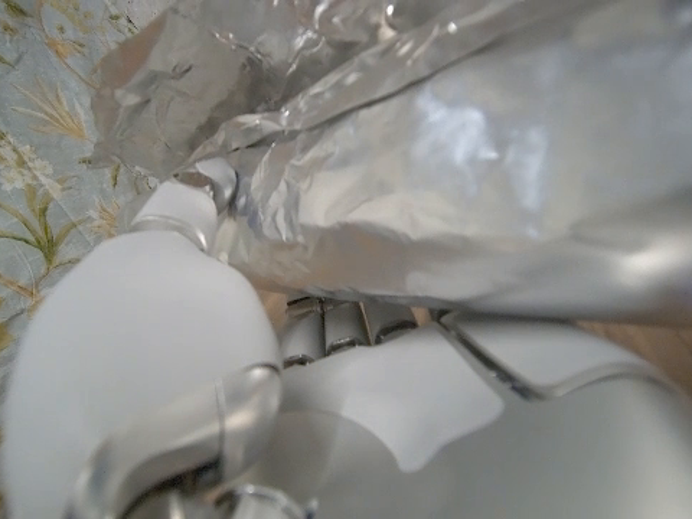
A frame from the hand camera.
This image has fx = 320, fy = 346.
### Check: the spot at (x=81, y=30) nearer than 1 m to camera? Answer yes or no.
yes

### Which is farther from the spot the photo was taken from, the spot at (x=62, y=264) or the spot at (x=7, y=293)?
the spot at (x=62, y=264)

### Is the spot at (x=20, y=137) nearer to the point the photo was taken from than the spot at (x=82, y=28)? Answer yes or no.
yes

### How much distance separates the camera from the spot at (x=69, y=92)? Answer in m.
around 0.473 m

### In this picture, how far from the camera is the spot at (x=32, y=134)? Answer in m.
around 0.391 m

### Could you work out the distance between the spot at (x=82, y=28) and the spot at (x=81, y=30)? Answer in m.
around 0.011 m

